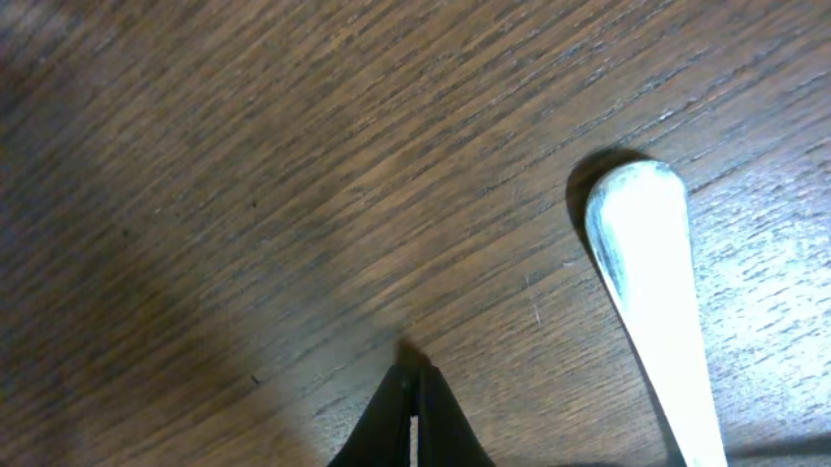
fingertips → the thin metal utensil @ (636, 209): 6.0 cm
